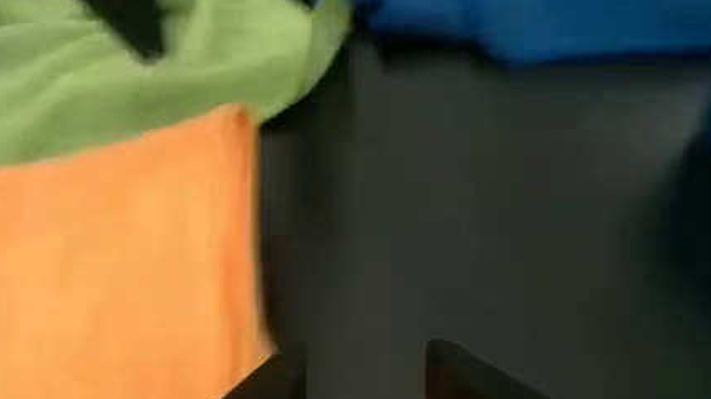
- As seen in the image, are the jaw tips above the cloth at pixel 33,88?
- No.
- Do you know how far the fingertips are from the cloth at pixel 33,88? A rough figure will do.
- Distance from the fingertips to the cloth at pixel 33,88: 293mm.
